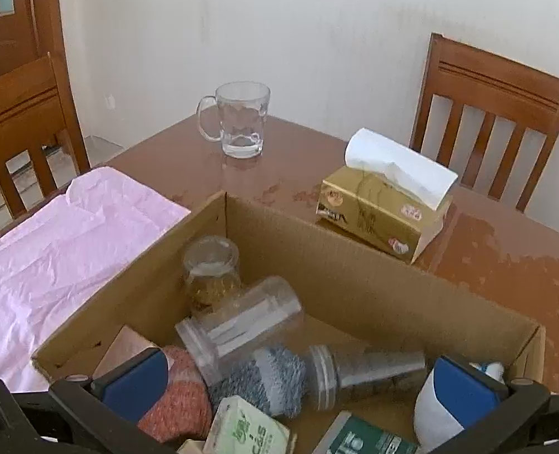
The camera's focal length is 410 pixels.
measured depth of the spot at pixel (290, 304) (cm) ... 30
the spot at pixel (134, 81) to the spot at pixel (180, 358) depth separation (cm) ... 131
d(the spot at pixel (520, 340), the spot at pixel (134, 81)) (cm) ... 172
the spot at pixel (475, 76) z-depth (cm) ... 88
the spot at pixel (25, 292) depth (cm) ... 38
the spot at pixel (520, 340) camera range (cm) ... 26
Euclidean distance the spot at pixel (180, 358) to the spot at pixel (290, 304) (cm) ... 10
